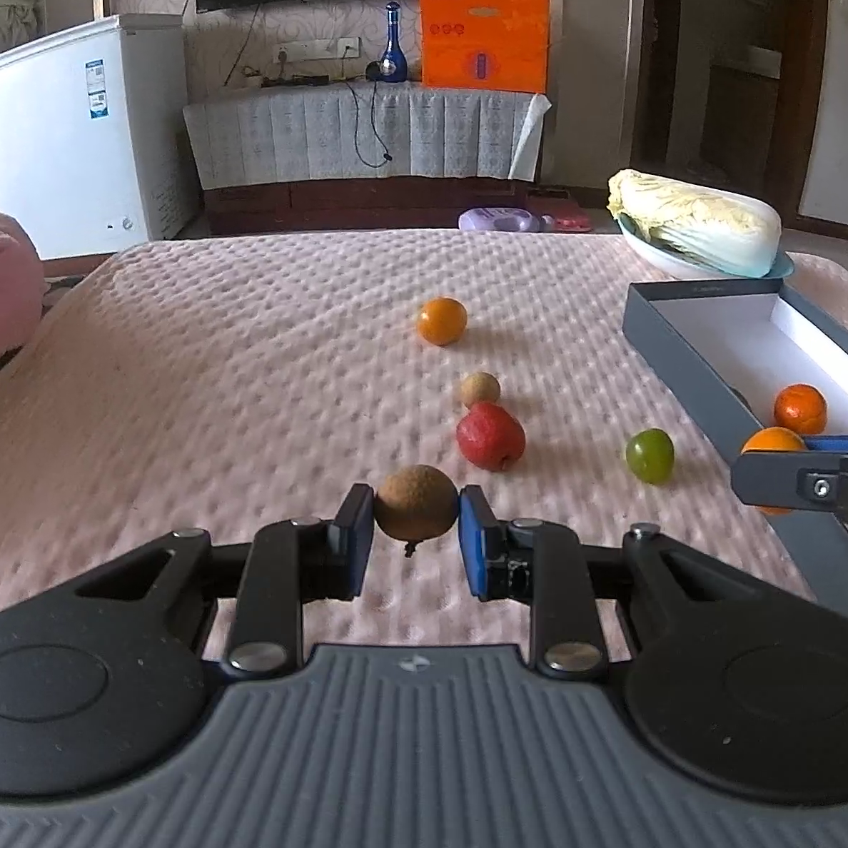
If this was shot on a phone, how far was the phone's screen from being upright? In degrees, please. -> 41 degrees.
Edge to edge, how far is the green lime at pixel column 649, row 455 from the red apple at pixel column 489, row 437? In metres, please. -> 0.057 meters.
